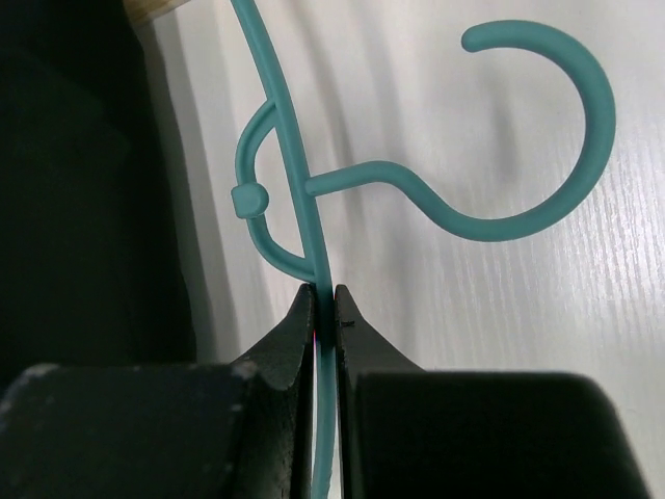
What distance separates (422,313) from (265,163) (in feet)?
0.336

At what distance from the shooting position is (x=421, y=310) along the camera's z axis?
0.592ft

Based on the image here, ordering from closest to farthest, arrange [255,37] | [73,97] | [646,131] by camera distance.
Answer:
1. [255,37]
2. [646,131]
3. [73,97]

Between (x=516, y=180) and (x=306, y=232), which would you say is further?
(x=516, y=180)

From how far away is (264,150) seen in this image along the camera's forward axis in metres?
0.198

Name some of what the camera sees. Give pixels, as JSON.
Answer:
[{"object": "hanger", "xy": [353, 180]}]

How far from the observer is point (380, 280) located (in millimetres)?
185

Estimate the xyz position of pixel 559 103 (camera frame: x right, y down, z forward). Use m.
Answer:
(0.086, -0.056, 0.154)

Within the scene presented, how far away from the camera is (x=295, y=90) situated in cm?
19.0

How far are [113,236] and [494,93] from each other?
182mm

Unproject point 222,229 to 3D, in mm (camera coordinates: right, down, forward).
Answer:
(-58, -10, 211)

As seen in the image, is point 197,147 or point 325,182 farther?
point 197,147

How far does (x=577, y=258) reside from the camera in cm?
15.8

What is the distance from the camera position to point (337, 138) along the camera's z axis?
18.5cm

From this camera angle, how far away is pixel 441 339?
7.06 inches

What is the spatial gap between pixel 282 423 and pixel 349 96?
0.157 meters

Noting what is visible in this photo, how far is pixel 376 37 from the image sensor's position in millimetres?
174

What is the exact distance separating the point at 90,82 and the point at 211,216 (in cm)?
8.2
